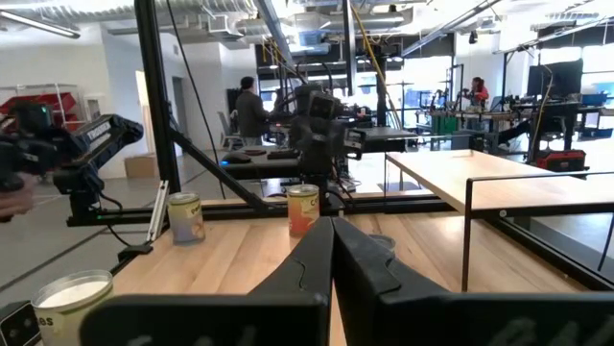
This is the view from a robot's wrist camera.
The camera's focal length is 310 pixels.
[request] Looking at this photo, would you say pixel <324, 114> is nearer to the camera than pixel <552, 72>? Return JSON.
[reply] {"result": true}
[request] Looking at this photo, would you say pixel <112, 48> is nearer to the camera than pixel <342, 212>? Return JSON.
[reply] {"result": false}
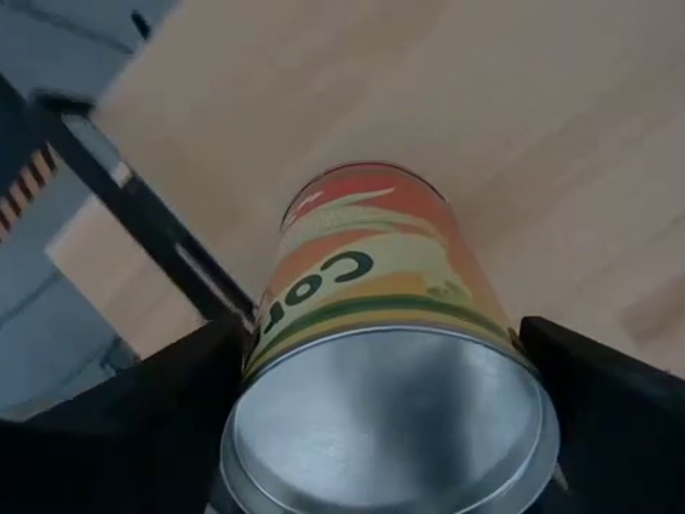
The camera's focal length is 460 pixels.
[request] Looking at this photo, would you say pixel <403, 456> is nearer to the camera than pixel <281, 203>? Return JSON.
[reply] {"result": true}
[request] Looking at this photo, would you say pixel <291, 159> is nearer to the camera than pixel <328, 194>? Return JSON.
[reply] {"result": false}
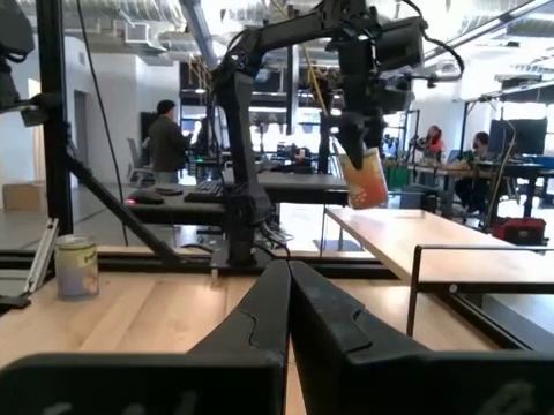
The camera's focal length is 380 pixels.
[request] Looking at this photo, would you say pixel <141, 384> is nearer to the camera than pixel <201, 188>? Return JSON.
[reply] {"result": true}
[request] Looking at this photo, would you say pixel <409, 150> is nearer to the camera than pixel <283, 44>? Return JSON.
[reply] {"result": false}
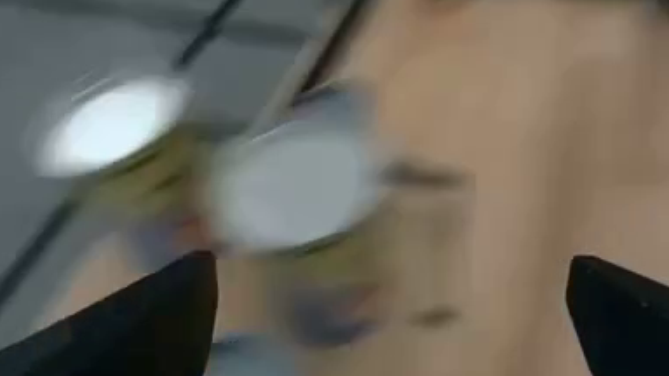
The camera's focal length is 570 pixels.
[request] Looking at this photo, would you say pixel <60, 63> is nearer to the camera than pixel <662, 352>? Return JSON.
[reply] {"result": false}
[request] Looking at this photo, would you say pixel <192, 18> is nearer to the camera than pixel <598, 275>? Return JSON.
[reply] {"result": false}
